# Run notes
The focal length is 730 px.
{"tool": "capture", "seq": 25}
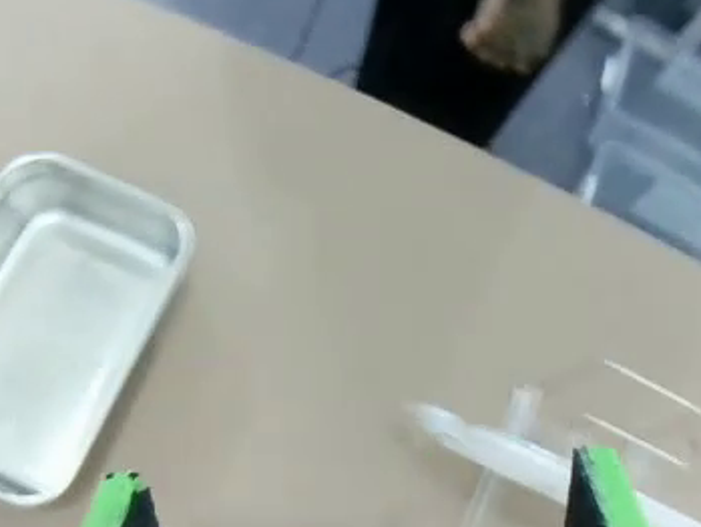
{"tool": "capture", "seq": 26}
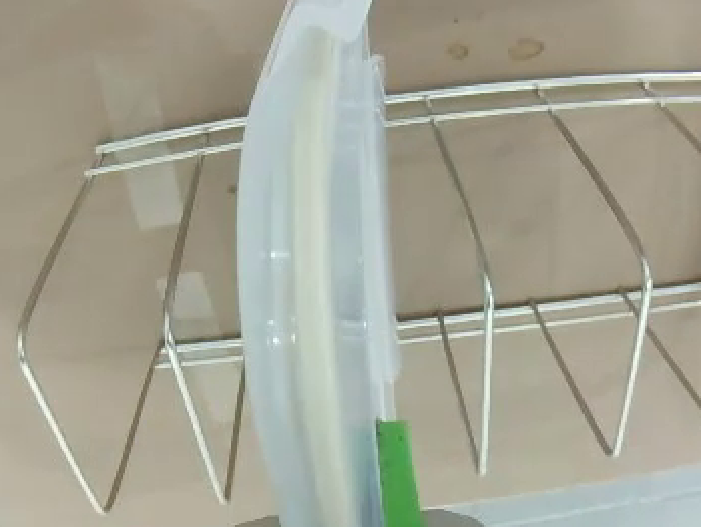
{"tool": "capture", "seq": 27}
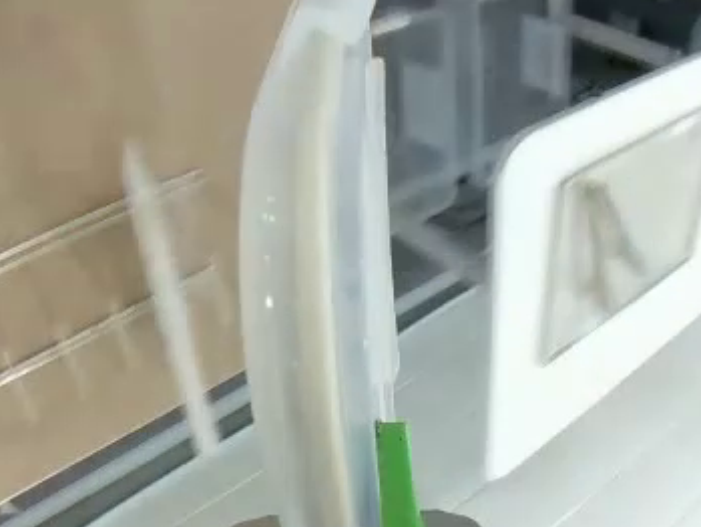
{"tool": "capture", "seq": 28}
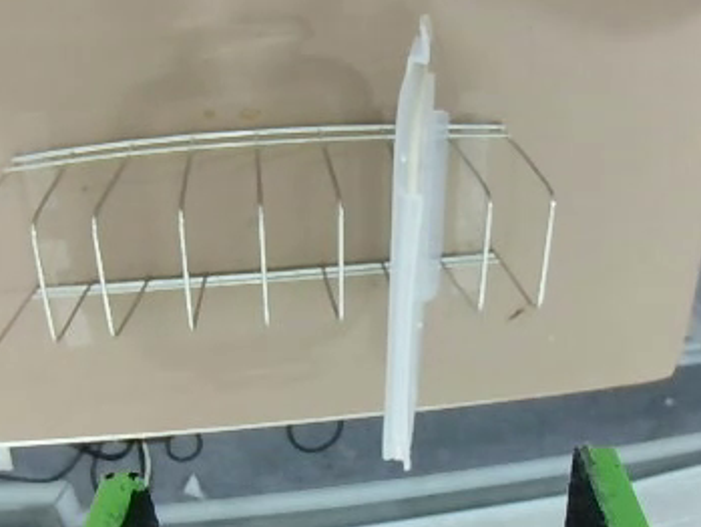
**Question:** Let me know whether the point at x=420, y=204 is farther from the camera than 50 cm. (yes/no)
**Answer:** No

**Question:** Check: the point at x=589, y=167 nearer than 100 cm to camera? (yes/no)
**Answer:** Yes

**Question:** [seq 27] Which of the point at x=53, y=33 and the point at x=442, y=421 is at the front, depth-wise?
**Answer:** The point at x=53, y=33 is in front.

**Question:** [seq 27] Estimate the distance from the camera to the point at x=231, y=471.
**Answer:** It's about 178.7 cm away.

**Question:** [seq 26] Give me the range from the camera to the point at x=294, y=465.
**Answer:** Its depth is about 10.0 cm.

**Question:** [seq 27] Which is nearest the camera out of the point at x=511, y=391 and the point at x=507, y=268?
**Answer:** The point at x=507, y=268, it seems.

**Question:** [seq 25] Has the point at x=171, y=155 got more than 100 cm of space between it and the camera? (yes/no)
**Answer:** No

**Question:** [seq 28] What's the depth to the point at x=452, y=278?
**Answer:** Its depth is about 47.4 cm.

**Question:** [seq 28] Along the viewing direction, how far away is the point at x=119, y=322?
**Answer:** Close to 46.5 cm.

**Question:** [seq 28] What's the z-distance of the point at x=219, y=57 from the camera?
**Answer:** I'd say 40.6 cm.

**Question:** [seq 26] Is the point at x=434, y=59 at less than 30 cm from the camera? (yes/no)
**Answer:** Yes

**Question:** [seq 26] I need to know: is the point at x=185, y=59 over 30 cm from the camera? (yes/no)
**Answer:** No

